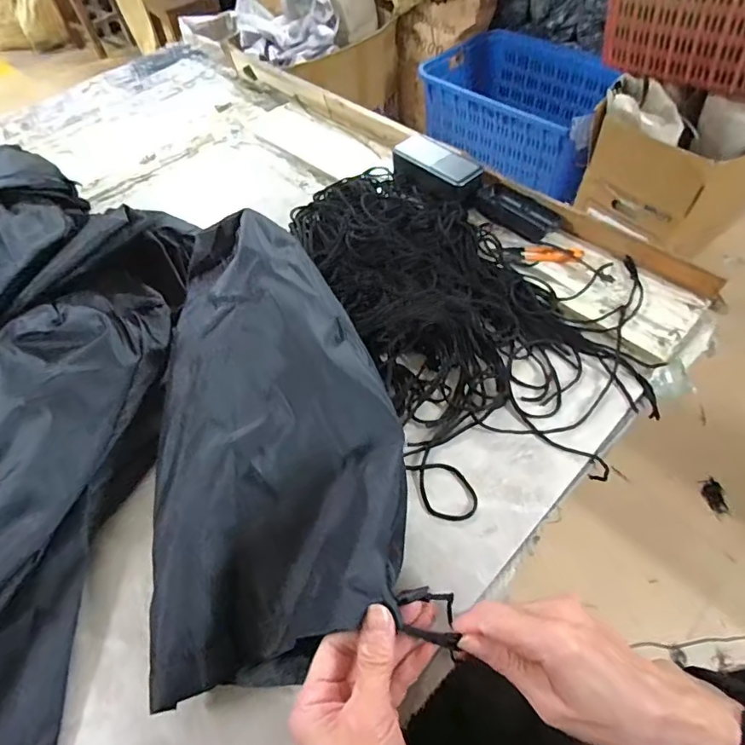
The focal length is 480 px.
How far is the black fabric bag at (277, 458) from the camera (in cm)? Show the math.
Edges: (268, 218), (253, 686)
True span ~ 40.5 cm
Apparent span = sqrt((268 - 253)**2 + (686 - 218)**2) = 468 px
Depth = focal length * true span / apparent span = 480 * 40.5 / 468 = 41.5 cm
